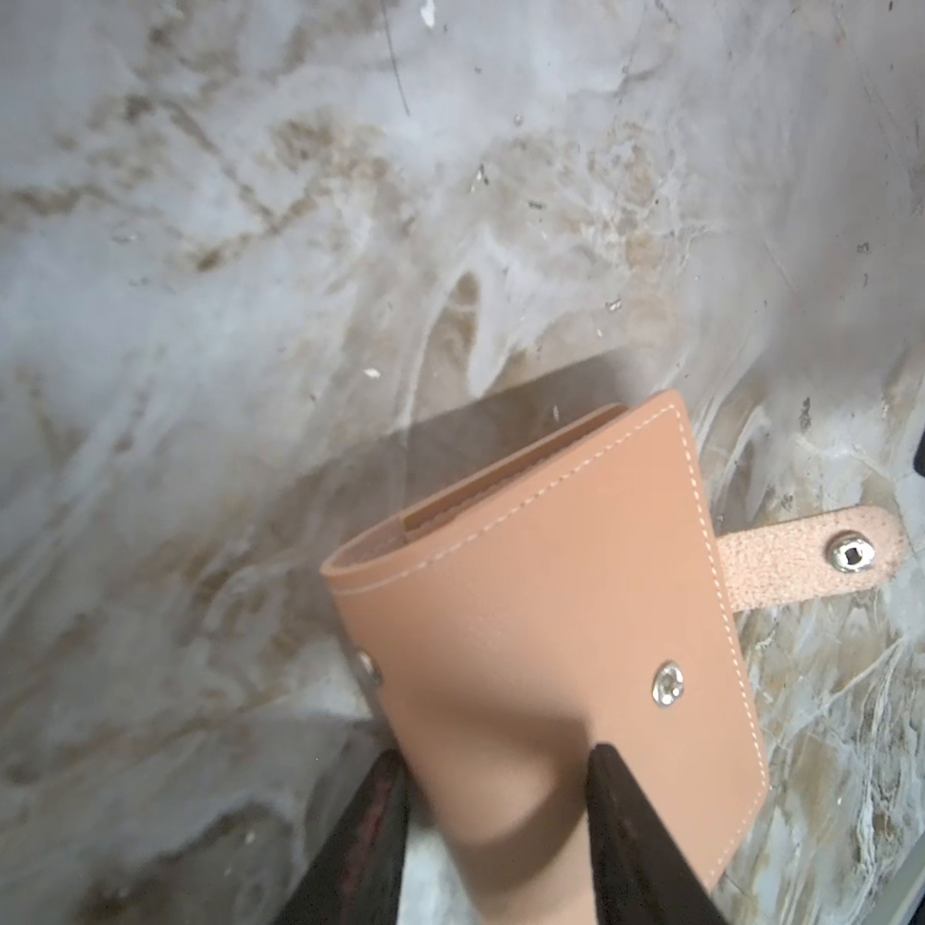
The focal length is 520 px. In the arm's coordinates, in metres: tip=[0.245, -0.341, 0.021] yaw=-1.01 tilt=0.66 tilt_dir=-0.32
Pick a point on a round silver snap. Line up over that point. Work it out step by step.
Round silver snap: at (671, 679)
Spot straight below the gripper: (490, 788)
Error right in the image ≈ 0.041 m
Error up in the image ≈ 0.012 m
Image right, in the arm's axes = (cos(yaw), sin(yaw)) = (cos(-1.01), sin(-1.01)) = (0.532, -0.847)
Image up, in the arm's axes = (-sin(yaw), cos(yaw)) = (0.847, 0.532)
Move = error right * image right + error up * image up = 0.041 * (0.532, -0.847) + 0.012 * (0.847, 0.532) = (0.032, -0.028) m
Target = tip + move = (0.245, -0.341) + (0.032, -0.028) = (0.277, -0.369) m
Distance to move = sqrt(0.032^2 + (-0.028)^2) = 0.043 m
Already lined up (within 0.02 m)? 0.043 >= 0.02, so no
